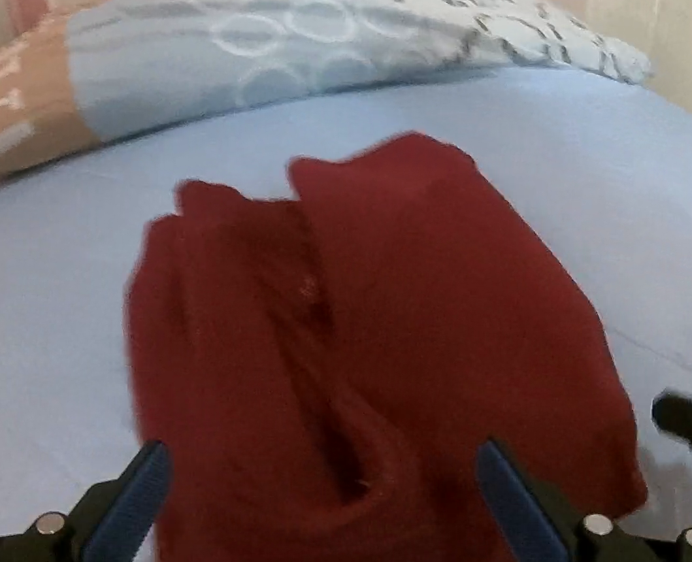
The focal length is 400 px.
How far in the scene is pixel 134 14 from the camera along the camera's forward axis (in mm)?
409

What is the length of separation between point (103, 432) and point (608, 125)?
2.371 ft

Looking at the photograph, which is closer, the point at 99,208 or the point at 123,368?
the point at 123,368

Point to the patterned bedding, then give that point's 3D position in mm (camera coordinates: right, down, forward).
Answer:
[321, 33], at (-27, -329, 460)

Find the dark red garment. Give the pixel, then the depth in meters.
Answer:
[354,387], 0.160 meters

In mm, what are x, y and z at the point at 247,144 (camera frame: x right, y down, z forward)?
(-104, -150, 410)

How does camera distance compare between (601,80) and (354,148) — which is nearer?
(354,148)

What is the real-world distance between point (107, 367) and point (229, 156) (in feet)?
0.84

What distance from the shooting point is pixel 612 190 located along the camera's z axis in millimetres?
374

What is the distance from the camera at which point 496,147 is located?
1.360 ft

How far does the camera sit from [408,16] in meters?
0.49

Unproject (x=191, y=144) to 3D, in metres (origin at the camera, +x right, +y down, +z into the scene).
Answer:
(-0.174, -0.162, 0.421)

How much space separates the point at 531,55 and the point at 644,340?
55.9cm

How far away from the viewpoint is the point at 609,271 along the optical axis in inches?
11.11

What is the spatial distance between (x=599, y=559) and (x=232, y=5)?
1.983 ft

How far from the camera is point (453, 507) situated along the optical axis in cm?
13.2

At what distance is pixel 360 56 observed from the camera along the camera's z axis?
0.48 meters

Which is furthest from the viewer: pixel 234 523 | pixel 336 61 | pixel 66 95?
pixel 336 61

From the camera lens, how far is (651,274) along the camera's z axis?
28.4 cm
